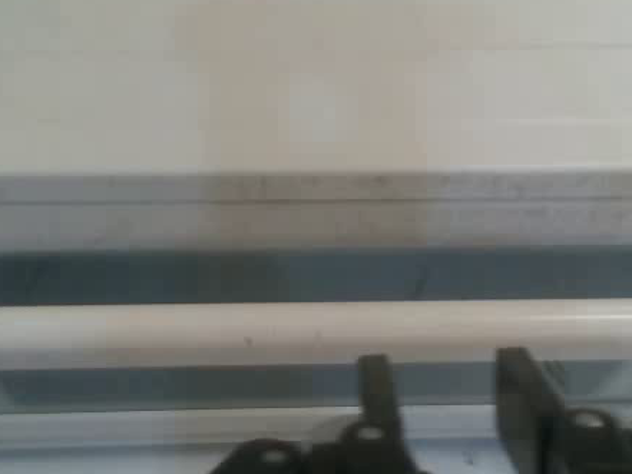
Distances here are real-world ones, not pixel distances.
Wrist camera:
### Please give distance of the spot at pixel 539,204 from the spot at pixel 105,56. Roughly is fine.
about 0.16 m

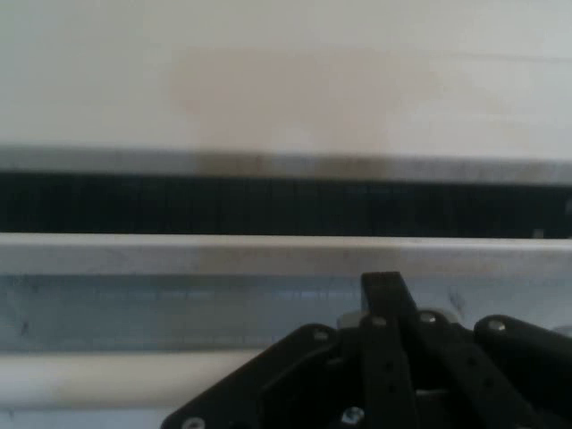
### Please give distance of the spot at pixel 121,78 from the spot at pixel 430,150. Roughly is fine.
about 0.12 m

